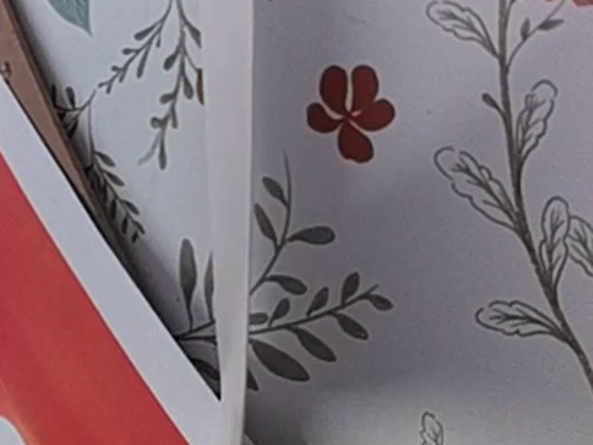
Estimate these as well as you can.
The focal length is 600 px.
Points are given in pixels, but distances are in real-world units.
> Compute the norm of the vector from point (445, 219) to point (553, 101). Round it.
It comes to 3 cm.
> Let me know the depth of point (553, 101). Round it.
Its depth is about 9 cm.
> i need the depth for point (131, 364)
Round it.
The depth is 13 cm.
> If you stretched a string from point (110, 440) straight to point (473, 316), how long would it be? Round it.
Straight line: 10 cm.
> What's the range from the camera to point (445, 219)? Round it.
Estimated at 10 cm.
> If you stretched a string from point (80, 20) straight to point (189, 361), how long would it be? Round it.
9 cm or so.
